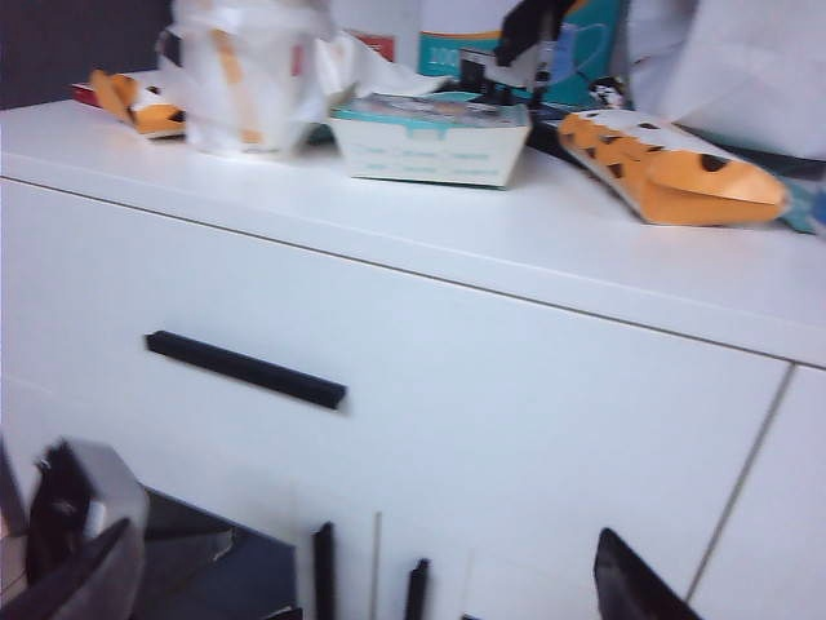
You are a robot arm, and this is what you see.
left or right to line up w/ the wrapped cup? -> Left
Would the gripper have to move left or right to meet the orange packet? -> Right
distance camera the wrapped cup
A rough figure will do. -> 39 cm
